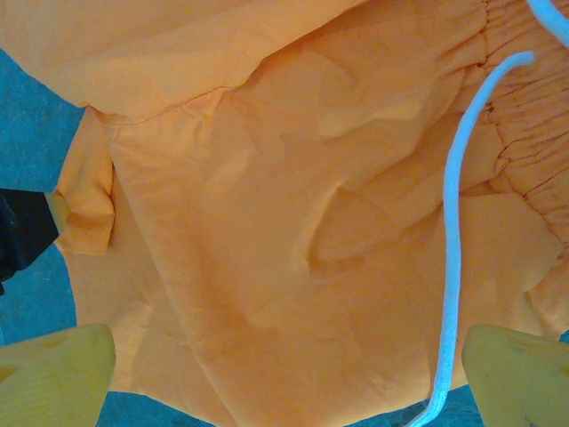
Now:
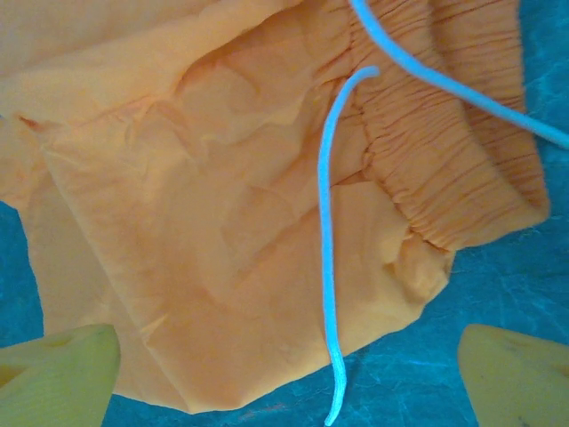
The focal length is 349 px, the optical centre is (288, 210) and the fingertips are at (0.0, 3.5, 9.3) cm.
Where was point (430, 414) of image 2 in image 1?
out of view
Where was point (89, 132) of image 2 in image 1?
[155, 125]
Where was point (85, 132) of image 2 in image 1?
[151, 126]
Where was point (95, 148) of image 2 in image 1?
[161, 143]
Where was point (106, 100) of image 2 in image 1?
[174, 92]
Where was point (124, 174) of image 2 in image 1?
[189, 172]
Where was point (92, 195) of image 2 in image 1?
[154, 192]
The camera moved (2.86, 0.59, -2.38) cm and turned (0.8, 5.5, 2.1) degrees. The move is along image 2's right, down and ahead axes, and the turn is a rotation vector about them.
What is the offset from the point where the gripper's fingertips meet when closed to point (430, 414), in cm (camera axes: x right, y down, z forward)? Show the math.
Match in image 1: out of view, so can't triangulate
Estimated depth ≈ 18.8 cm
Right of the camera ≈ 7.8 cm
Down from the camera ≈ 11.2 cm
From the fingertips = (right, down, depth) − fingertips = (7.8, 11.2, 18.8) − (0.0, 3.5, 9.3) = (7.8, 7.7, 9.5) cm
Between the fingers? no
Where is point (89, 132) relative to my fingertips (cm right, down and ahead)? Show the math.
Match in image 1: (155, 125)
Lens distortion: small, but the point shifts too little to triangulate reliably
Estimated depth ≈ 24.1 cm
Right of the camera ≈ -13.9 cm
Down from the camera ≈ -5.5 cm
From the fingertips = (right, down, depth) − fingertips = (-13.9, -5.5, 24.1) − (0.0, 3.5, 9.3) = (-13.9, -9.0, 14.8) cm
Between the fingers? no
